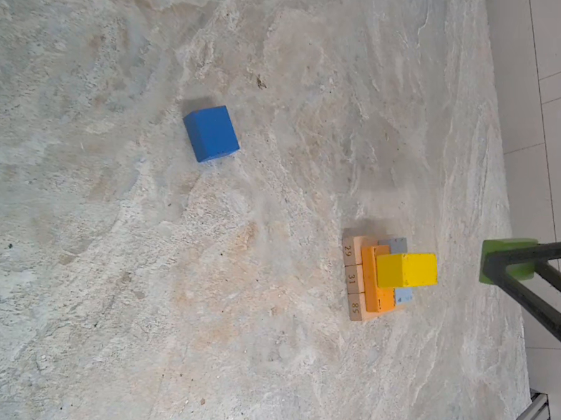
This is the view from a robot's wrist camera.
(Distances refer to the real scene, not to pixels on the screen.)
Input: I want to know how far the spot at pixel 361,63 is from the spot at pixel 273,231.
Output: 22.1 centimeters.
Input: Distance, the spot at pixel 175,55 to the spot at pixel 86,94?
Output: 7.2 centimeters.
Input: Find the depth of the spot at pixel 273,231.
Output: 34.5 centimeters.
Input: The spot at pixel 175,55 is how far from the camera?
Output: 31.4 centimeters.
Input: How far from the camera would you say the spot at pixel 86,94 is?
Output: 26.8 centimeters.
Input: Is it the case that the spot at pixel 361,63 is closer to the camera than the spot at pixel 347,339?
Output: No.
